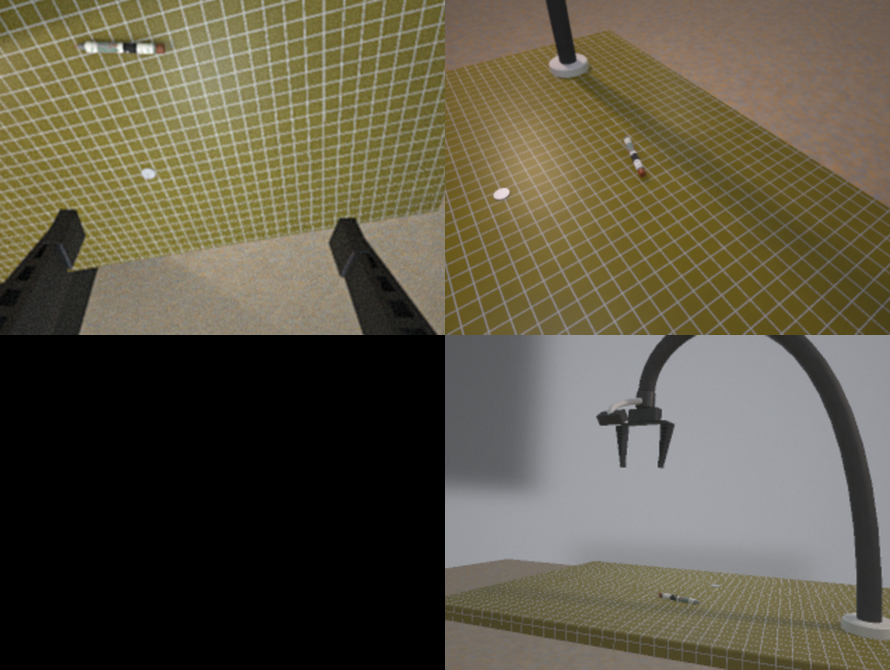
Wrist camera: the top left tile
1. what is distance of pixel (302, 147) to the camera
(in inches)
19.1 inches.
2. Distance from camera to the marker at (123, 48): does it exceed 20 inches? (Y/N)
N.
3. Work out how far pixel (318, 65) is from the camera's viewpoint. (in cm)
39.8 centimeters.
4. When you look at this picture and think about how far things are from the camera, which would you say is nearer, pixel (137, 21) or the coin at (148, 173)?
Pixel (137, 21).
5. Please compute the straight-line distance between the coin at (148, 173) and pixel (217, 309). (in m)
2.357 meters.
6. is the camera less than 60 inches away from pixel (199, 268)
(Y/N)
N.
